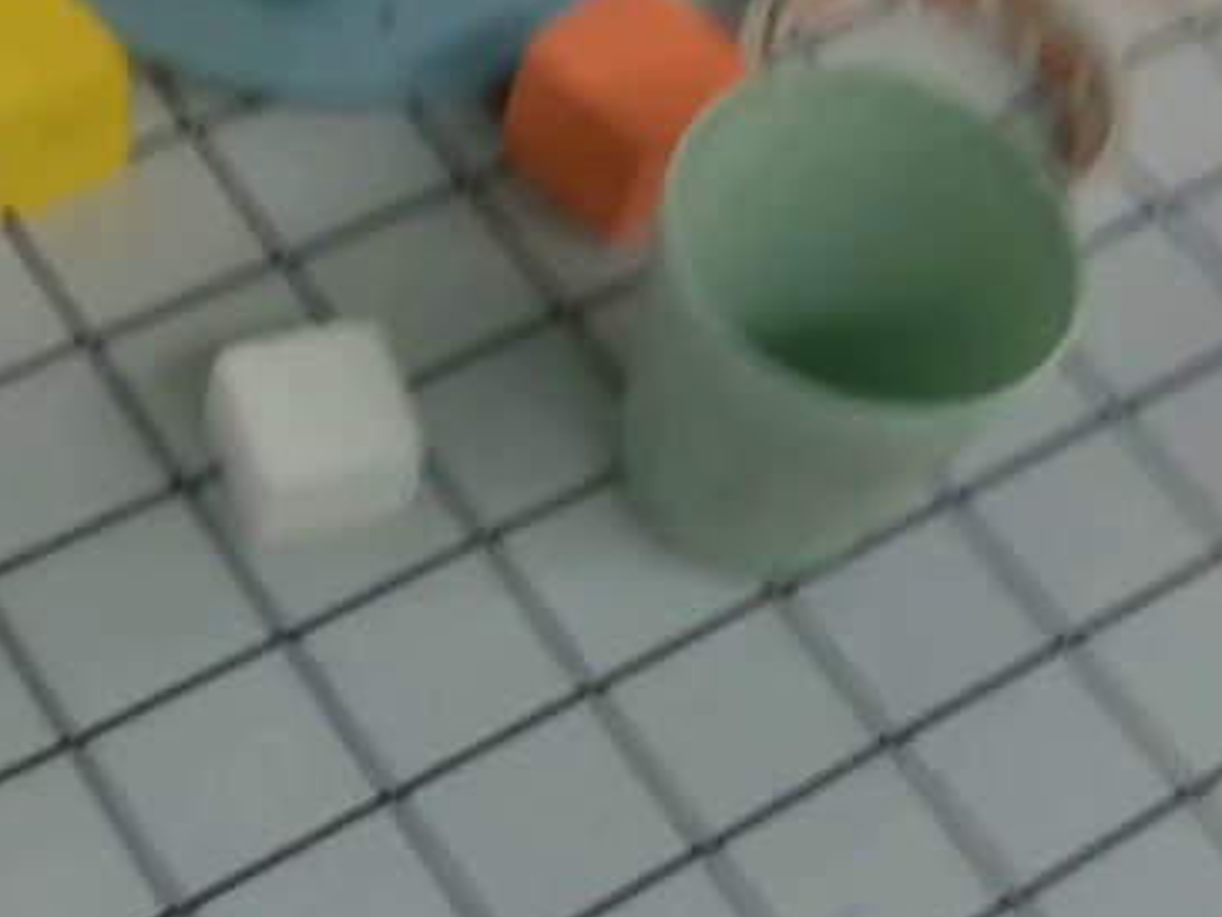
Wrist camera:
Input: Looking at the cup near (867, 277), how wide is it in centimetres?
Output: 7.6
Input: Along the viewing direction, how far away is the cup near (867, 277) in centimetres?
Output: 43.2
